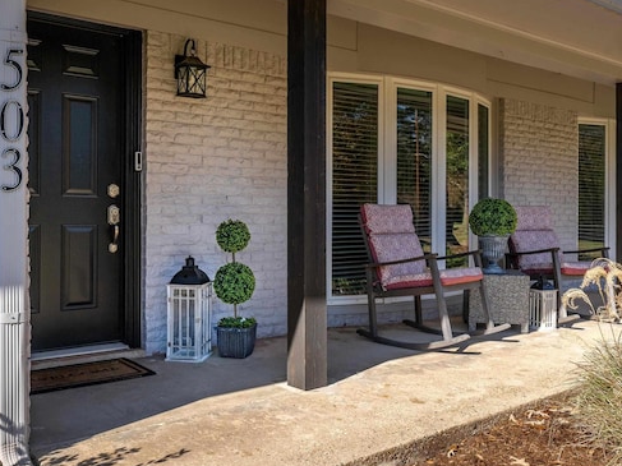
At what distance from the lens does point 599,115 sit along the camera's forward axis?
750 centimetres

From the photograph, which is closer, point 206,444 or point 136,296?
point 206,444

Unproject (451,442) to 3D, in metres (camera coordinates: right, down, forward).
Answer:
(0.61, 0.91, 2.63)

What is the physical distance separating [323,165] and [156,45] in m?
1.64

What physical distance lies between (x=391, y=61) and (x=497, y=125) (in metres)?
1.82

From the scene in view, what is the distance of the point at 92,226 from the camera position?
392 cm

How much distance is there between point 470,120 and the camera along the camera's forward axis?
5.90 metres

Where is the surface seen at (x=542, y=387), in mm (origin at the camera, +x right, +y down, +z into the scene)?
(1240, 829, 3229)

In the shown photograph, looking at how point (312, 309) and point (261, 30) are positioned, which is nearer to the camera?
point (312, 309)

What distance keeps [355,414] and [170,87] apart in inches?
100

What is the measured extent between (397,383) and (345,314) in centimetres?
177

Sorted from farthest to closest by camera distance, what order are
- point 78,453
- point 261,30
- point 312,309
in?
point 261,30, point 312,309, point 78,453

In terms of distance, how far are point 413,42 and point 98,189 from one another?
9.79 ft

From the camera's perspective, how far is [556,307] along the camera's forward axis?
4856mm

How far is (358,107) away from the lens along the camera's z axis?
5.15 m

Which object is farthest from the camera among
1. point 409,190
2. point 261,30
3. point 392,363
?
point 409,190

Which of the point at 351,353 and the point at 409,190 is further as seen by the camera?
the point at 409,190

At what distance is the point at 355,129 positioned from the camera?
16.8ft

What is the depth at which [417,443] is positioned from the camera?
2.48m

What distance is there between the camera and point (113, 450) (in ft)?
7.66

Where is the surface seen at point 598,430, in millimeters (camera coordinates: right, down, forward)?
(1228, 846, 2568)

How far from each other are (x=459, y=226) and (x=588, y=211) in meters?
2.58

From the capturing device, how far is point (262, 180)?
15.1ft
